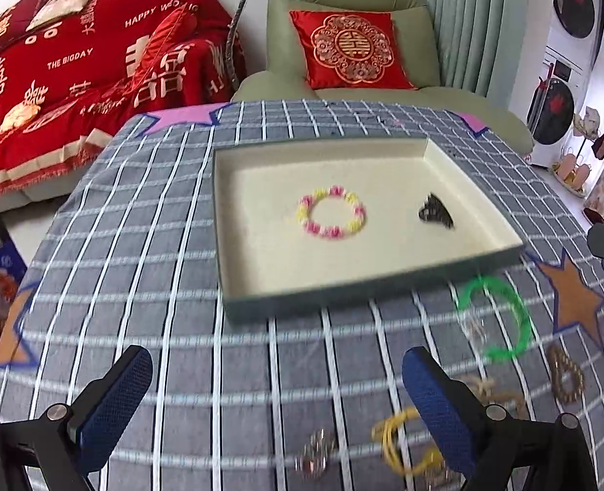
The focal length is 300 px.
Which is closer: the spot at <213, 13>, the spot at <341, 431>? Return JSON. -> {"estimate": "spot at <341, 431>"}
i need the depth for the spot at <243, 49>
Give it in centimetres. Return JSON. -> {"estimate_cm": 133.9}
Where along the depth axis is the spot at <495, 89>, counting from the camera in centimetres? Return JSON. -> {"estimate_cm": 91.7}
